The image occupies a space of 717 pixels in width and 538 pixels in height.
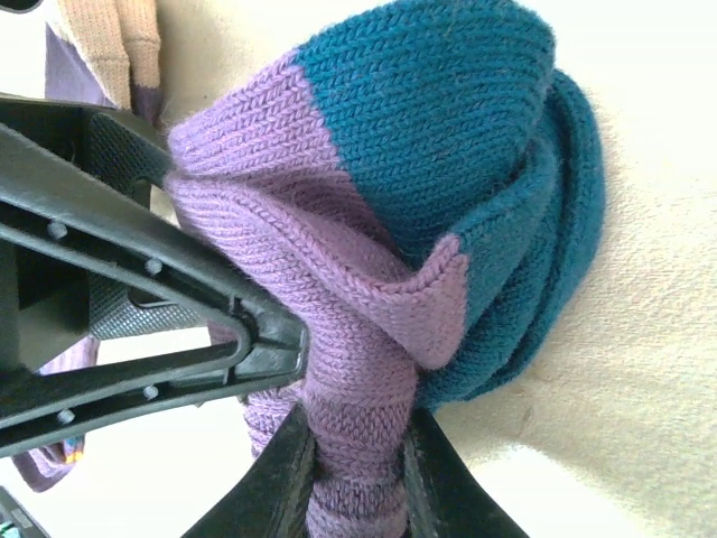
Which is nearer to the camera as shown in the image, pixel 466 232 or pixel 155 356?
pixel 466 232

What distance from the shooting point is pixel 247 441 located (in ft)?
0.53

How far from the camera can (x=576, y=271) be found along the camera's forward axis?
0.08 m

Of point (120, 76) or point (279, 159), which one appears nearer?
point (279, 159)

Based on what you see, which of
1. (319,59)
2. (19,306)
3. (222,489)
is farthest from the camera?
(222,489)

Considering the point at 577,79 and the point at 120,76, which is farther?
the point at 120,76

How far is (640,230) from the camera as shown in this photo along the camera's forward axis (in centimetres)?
7.6

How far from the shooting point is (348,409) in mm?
71

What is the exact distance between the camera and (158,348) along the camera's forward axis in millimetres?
199

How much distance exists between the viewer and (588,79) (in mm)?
77

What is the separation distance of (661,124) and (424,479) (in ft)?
0.22

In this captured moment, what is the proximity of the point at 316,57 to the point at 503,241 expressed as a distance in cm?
3.9

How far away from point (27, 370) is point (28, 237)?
0.04 metres

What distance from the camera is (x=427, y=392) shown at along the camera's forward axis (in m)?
0.08

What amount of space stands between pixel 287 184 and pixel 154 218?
25mm

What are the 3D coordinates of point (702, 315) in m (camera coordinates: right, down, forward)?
(0.057, 0.008, 0.072)

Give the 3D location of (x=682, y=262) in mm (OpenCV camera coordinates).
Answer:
(54, -1, 73)

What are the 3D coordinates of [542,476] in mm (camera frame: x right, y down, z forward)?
(40, 45, 93)

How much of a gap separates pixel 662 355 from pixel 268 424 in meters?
0.08

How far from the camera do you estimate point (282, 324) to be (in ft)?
0.29

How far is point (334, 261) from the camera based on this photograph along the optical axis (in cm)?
6.5

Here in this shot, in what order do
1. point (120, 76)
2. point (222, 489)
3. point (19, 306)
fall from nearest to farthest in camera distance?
point (19, 306)
point (120, 76)
point (222, 489)

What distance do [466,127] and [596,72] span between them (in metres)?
0.03
